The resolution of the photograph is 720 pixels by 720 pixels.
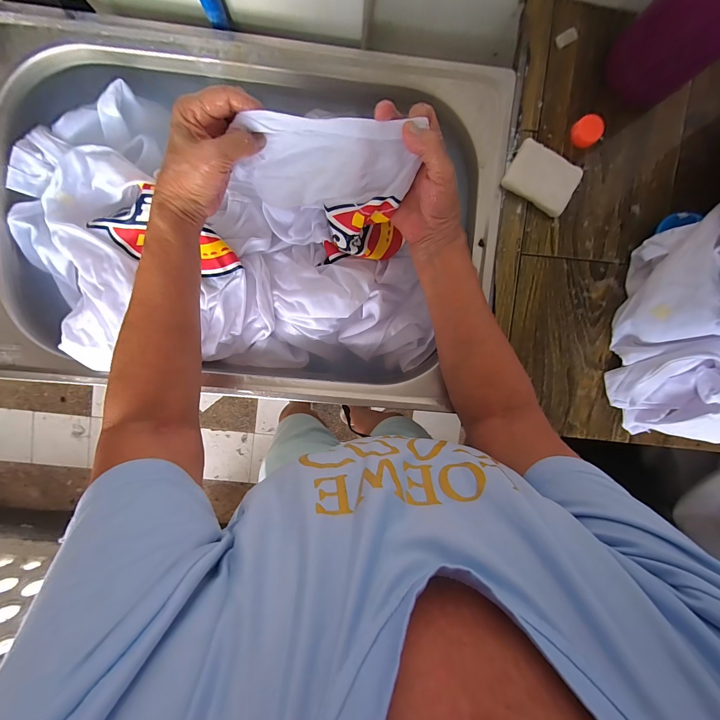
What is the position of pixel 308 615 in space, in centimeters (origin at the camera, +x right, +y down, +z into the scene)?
(-2.4, 11.9, 14.9)

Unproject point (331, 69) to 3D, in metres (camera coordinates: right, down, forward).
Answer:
(-0.032, -0.333, 0.367)

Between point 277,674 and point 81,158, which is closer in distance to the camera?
point 277,674

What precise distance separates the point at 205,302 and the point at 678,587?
0.46 m

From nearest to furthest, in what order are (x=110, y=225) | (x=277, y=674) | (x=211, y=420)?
(x=277, y=674), (x=110, y=225), (x=211, y=420)

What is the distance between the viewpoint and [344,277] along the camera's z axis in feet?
1.23

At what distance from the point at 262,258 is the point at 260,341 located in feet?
0.34

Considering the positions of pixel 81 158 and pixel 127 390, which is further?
pixel 81 158

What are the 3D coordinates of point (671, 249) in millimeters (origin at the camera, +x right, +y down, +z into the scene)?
(332, -118, 342)

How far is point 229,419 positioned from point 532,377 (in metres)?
1.08

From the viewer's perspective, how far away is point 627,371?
38.1 cm

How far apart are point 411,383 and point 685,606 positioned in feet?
0.94

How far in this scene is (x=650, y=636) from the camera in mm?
139

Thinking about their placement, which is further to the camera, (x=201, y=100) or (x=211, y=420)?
(x=211, y=420)

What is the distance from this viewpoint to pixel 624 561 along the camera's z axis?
0.17 m

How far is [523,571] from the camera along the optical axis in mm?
165

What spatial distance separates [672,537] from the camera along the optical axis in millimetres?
182

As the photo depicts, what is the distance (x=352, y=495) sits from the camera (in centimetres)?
22.6

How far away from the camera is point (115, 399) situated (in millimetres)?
271

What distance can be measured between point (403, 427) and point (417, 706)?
58.0cm

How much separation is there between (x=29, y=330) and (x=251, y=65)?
39.9 cm

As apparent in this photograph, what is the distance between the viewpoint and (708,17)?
11.06 inches

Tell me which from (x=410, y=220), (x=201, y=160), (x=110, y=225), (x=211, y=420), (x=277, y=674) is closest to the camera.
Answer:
(x=277, y=674)
